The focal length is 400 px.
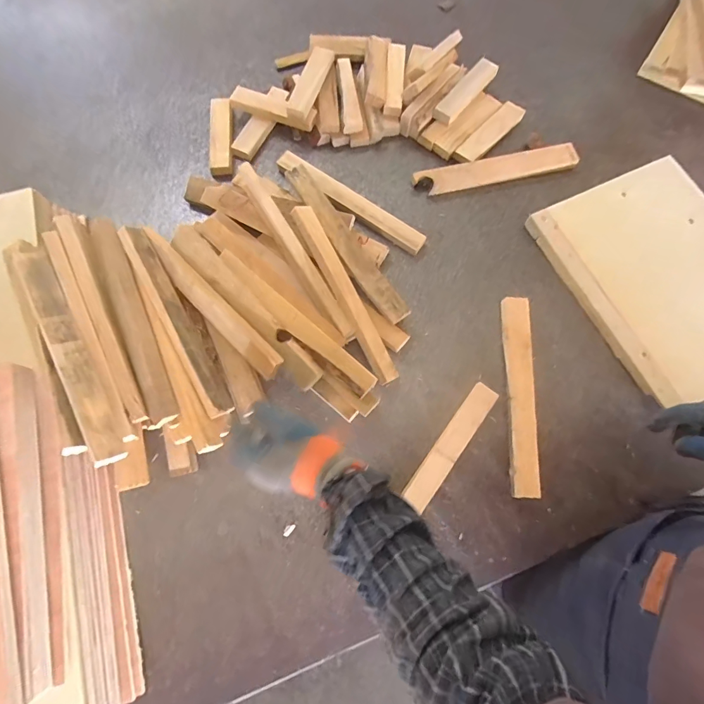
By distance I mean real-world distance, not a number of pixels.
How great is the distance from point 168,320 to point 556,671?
21.26 inches

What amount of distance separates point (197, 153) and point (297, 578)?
2.356 ft

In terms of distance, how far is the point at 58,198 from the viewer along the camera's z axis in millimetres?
697

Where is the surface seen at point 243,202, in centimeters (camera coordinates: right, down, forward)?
(-16.9, -23.2, 62.2)

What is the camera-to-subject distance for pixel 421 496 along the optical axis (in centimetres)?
54.1

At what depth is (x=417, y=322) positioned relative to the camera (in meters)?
0.620

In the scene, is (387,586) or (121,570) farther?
(121,570)

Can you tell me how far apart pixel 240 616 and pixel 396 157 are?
757 millimetres

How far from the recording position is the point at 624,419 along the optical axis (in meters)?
0.600

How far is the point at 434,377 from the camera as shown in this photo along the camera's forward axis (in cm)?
60.0

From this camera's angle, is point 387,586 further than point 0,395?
No

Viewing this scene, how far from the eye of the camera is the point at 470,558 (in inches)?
21.37

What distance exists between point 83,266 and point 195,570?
16.78 inches

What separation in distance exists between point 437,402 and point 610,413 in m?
0.262

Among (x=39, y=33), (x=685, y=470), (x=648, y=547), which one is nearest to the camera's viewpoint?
(x=648, y=547)

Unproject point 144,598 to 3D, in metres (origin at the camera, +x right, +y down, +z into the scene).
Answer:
(-0.271, 0.322, 0.523)

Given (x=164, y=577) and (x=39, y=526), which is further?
(x=164, y=577)

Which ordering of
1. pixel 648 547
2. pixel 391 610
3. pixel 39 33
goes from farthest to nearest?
pixel 39 33, pixel 648 547, pixel 391 610

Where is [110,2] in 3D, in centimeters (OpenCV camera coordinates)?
(-48.3, -70.0, 80.1)

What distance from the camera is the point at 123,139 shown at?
0.721 m

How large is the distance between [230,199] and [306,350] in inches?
11.17

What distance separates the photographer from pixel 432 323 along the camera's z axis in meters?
0.622

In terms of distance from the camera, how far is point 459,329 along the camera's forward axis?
24.44 inches
